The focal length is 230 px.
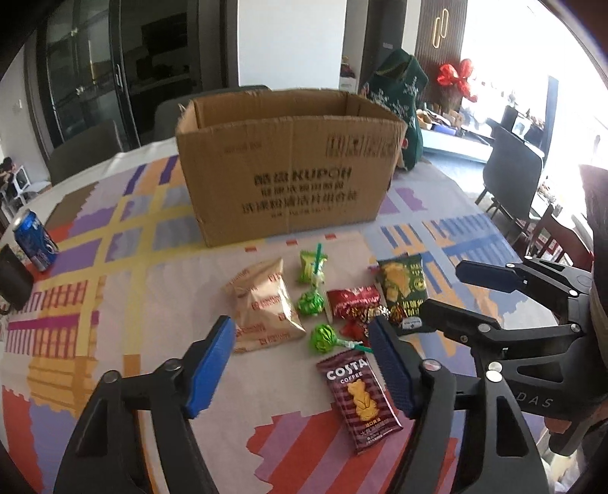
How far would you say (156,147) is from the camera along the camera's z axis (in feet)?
1.621

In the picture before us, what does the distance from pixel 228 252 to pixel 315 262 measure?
0.342 ft

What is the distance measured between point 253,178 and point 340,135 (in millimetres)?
92

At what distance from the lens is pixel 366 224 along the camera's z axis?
311 millimetres

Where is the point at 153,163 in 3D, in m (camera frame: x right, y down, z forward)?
(-0.344, -0.222, 0.432)

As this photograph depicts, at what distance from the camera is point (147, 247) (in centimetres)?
26.8

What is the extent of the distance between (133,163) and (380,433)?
685 mm

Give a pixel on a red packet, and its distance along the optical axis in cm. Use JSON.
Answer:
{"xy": [353, 300], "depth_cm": 21.5}

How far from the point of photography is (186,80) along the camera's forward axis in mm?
2108

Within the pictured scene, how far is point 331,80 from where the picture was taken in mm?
1103

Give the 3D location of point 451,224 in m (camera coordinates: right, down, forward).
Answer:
(0.249, -0.057, 0.328)

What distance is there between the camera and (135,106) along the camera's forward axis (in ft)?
6.833

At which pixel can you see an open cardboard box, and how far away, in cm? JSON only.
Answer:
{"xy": [289, 182], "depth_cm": 22.6}

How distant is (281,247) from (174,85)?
334.5 centimetres

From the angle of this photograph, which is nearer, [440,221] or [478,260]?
[478,260]

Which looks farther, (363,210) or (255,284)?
(363,210)

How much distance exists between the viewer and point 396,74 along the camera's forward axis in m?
0.306

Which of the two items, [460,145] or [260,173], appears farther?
[460,145]

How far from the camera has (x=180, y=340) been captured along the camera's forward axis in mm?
196

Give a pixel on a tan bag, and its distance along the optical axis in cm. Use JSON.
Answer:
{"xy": [262, 304], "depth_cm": 19.3}

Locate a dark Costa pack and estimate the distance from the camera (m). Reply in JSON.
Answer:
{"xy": [361, 399], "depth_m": 0.164}
